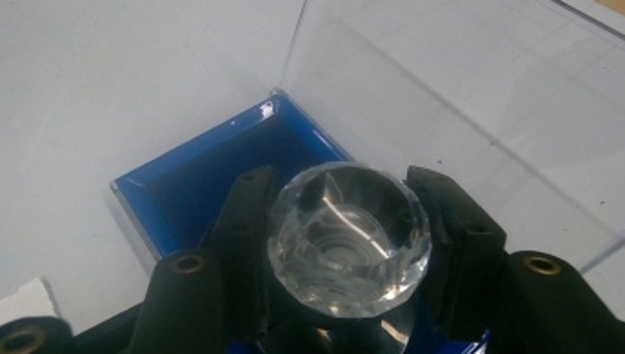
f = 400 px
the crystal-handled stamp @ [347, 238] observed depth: 8.6 centimetres.
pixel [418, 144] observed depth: 19.5 centimetres.
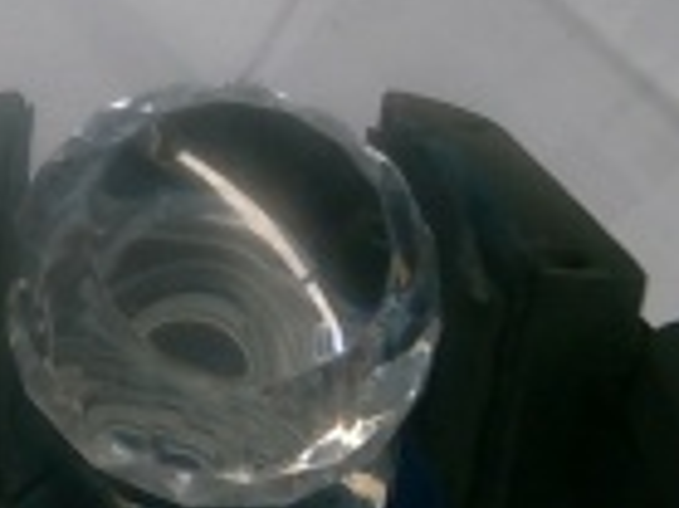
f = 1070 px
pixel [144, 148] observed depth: 8.7 centimetres.
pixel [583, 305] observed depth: 8.1 centimetres.
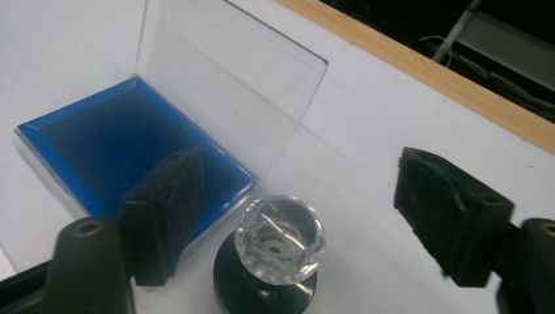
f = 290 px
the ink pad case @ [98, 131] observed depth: 18.7 centimetres.
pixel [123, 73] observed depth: 24.4 centimetres.
